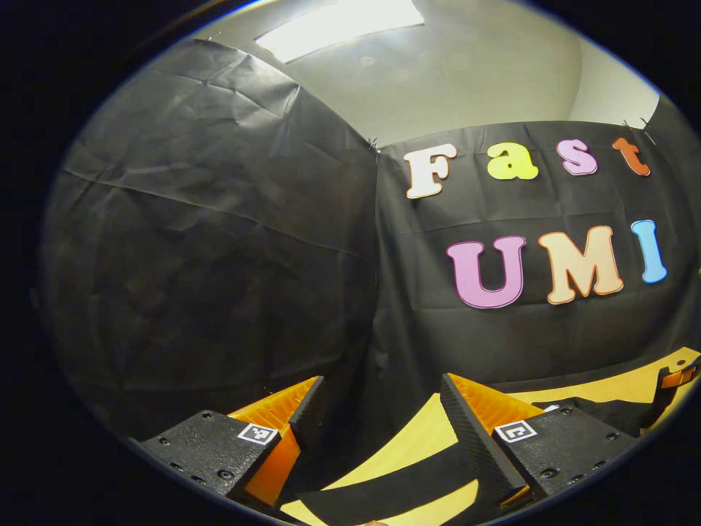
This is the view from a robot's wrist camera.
### Guess how far pixel (290, 191) is from the lens. [millimeters]
Somewhere near 585 millimeters.

### Hey, which is nearer the camera, pixel (537, 185) or pixel (437, 192)?
Should be pixel (537, 185).

### How far away does pixel (331, 304) sit from the point where this was shot (millimeters)?
Approximately 680 millimeters.

### What distance is pixel (512, 293) from the camera at (millimeters)?
It's roughly 682 millimeters from the lens.

### depth of pixel (283, 182)
[millimeters]
About 561 millimeters.

